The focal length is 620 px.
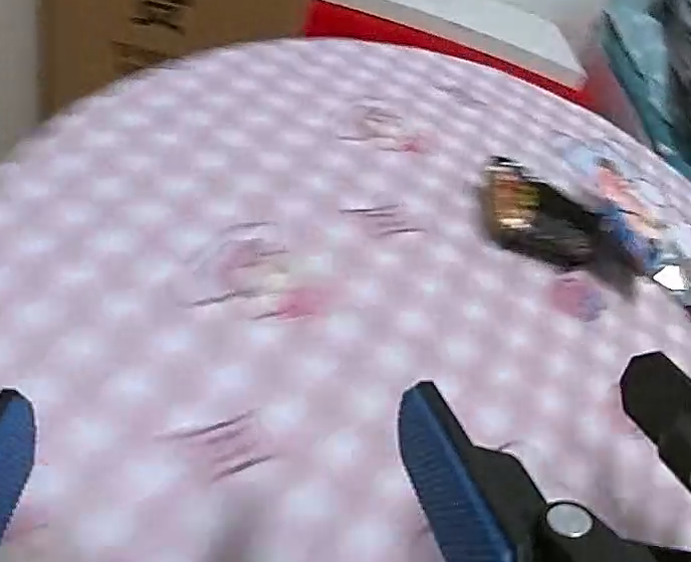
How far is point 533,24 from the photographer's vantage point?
1497 mm

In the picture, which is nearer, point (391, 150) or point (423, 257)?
point (423, 257)

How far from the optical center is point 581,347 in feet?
0.961

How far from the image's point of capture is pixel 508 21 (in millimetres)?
1446

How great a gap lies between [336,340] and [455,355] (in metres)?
0.054

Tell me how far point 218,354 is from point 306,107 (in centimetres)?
18.0

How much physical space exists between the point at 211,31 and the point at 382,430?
0.911 m

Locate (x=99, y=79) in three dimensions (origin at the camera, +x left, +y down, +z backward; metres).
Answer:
(0.452, -0.378, -1.051)

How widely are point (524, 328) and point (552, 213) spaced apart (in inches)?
2.84

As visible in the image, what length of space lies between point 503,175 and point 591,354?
0.344 ft

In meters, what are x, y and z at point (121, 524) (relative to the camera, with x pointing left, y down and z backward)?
(0.067, 0.078, -0.175)

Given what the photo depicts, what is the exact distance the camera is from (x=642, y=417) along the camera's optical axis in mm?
142

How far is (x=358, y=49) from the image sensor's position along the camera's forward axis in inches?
16.47

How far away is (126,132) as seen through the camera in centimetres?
29.2

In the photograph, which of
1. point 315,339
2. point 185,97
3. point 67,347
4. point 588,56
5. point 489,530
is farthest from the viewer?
point 588,56

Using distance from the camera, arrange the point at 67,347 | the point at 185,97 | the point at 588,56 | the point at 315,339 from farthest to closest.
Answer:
1. the point at 588,56
2. the point at 185,97
3. the point at 315,339
4. the point at 67,347

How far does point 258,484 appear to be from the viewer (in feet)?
0.658

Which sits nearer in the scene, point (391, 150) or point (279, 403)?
point (279, 403)

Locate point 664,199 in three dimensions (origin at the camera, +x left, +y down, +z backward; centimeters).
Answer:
(-24.5, -5.5, -42.2)

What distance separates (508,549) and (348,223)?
9.00 inches

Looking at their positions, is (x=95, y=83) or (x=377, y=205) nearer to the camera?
(x=377, y=205)

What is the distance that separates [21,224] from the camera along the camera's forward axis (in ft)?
0.773

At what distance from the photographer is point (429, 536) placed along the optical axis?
0.679 ft
